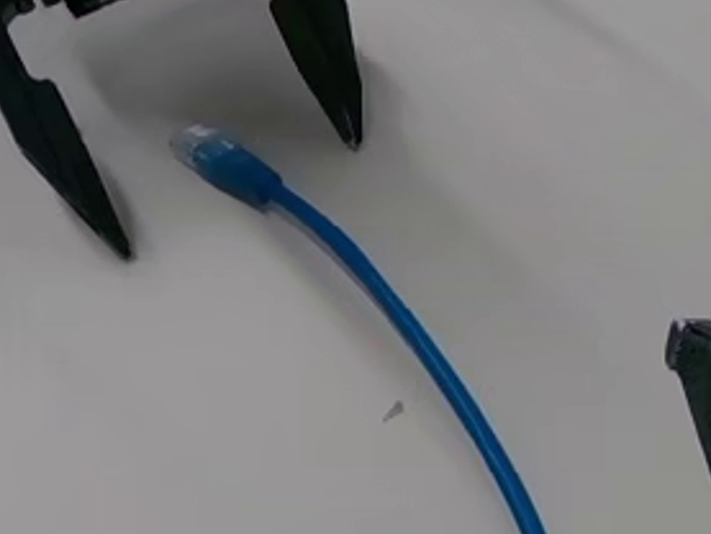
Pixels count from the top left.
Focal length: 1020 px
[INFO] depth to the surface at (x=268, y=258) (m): 0.27
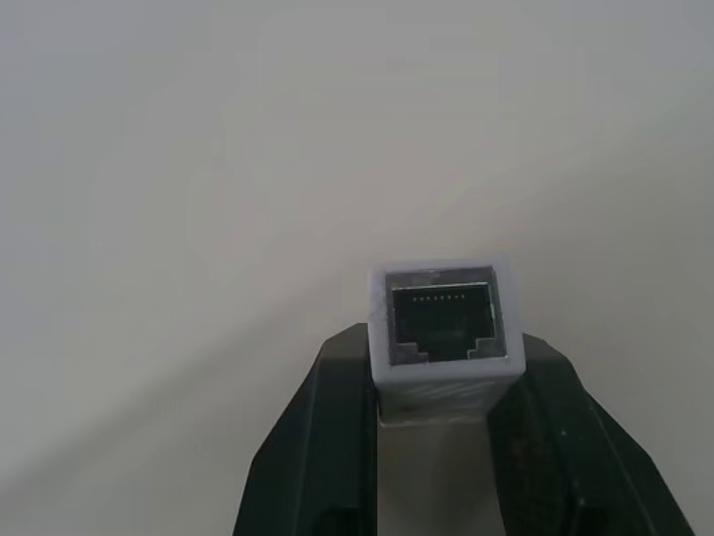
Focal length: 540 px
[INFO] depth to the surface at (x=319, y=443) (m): 0.06
